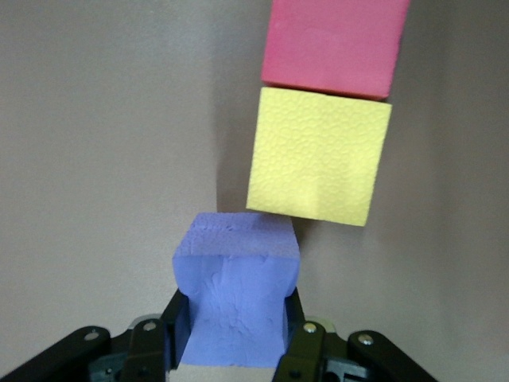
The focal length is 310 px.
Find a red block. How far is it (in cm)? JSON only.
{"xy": [335, 47], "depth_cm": 13.7}
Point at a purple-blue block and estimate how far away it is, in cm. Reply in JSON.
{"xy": [237, 260], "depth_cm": 13.4}
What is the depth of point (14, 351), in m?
0.251
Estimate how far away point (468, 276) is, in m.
0.226
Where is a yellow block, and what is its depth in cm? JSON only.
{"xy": [319, 142], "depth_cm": 14.4}
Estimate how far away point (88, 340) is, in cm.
10.4
